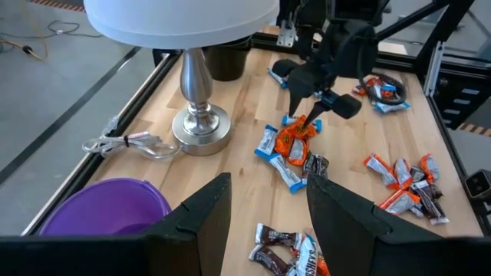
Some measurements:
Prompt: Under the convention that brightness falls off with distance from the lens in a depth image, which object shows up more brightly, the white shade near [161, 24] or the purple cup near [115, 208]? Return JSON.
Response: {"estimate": "the white shade"}

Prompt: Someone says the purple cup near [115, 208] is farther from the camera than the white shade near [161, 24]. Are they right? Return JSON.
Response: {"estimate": "yes"}

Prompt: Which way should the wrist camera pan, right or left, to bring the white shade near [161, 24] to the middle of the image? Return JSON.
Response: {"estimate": "left"}

